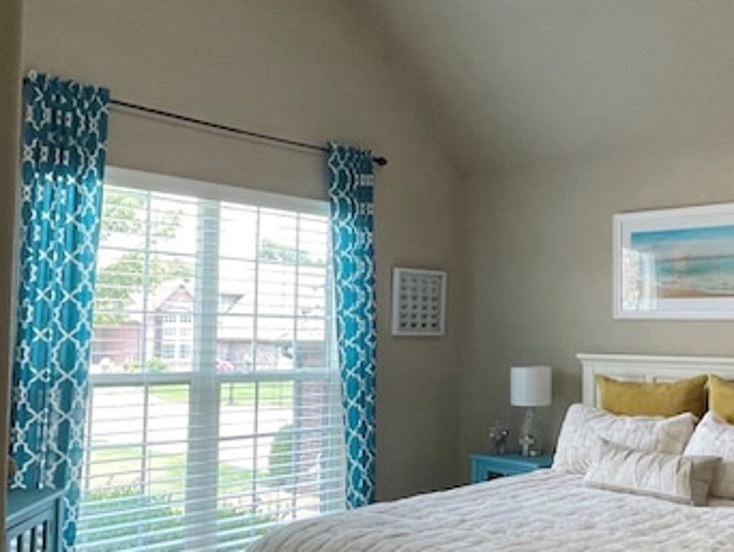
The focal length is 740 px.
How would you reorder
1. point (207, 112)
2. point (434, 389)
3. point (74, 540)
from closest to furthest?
point (74, 540) → point (207, 112) → point (434, 389)

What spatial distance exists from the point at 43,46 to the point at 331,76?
1545 millimetres

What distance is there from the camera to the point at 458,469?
196 inches

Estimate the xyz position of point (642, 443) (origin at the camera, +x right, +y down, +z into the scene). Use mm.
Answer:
(1335, 813, 3391)

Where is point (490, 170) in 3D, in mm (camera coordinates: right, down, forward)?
(852, -715, 4999)

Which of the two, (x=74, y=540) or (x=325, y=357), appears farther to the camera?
(x=325, y=357)

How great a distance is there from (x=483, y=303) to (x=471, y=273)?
241mm

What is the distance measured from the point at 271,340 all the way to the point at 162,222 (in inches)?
33.8

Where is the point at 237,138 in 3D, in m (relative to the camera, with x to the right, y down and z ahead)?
(-0.66, -0.72, 4.10)

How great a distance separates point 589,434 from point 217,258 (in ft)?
6.94

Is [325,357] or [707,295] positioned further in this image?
[325,357]

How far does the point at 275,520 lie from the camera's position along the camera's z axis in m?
4.16

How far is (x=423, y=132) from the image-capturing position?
4.96 metres

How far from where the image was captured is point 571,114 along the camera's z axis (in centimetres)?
427

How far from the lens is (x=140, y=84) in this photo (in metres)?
3.78

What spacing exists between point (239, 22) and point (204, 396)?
196 cm

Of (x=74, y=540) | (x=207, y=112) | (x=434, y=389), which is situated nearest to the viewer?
(x=74, y=540)

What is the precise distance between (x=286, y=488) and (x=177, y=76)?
7.34 feet

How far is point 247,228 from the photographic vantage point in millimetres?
4120

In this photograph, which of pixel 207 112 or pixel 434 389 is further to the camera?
pixel 434 389

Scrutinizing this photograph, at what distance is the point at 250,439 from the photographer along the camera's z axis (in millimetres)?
4084

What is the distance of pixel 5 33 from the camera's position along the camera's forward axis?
661mm

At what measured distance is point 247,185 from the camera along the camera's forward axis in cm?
412
